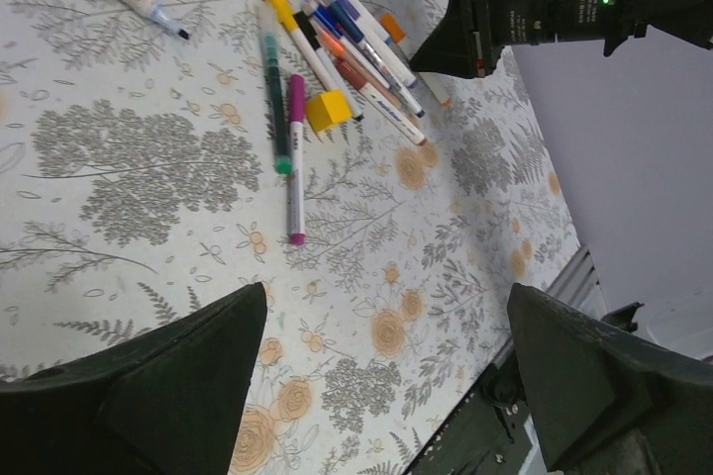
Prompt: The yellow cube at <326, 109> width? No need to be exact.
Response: About 35 mm.

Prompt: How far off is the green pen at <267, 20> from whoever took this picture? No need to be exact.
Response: About 351 mm.

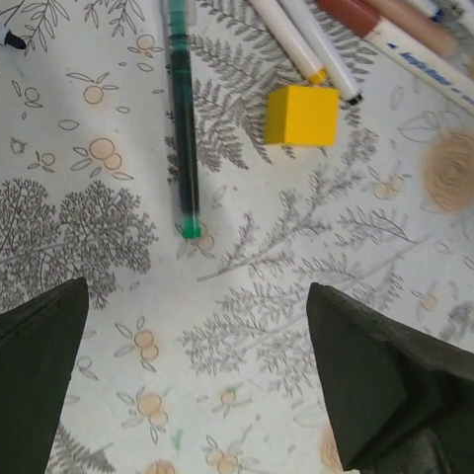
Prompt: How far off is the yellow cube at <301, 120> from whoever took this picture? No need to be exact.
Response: About 189 mm.

